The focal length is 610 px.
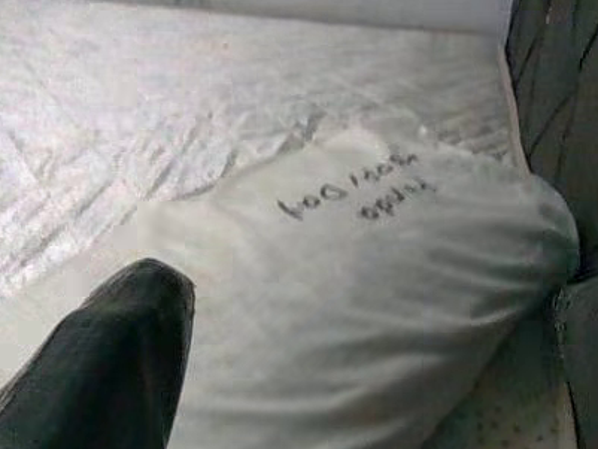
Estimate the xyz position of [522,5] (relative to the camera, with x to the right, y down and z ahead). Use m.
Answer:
(0.386, -0.376, 1.054)

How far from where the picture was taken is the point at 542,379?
512mm

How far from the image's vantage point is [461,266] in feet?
1.483

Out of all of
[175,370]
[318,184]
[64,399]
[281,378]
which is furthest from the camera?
[318,184]

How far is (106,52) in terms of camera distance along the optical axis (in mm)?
1166

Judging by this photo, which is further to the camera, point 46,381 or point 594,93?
point 594,93

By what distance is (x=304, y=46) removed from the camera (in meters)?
1.203

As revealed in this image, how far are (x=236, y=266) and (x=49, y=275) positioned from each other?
0.500ft

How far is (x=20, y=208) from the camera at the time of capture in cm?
75.5

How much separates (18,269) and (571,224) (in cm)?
55.9

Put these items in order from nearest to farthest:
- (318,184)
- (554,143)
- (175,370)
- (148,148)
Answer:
(175,370)
(318,184)
(554,143)
(148,148)

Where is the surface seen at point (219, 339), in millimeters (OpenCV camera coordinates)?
(-47, 70, 367)

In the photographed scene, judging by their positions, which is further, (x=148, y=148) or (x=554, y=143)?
(x=148, y=148)

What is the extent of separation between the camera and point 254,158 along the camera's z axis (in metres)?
0.852

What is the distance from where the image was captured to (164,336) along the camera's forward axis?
0.275 ft

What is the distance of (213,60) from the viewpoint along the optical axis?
114.4 centimetres

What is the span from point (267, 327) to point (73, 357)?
311 mm

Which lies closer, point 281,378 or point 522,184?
point 281,378

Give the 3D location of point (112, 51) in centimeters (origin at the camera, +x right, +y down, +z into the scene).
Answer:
(-34.5, -32.0, 117.4)

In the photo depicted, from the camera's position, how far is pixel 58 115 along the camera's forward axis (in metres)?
0.958

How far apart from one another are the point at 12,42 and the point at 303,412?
112.1 cm

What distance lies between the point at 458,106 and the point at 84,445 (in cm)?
98.6

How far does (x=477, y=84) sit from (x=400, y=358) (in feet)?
2.544
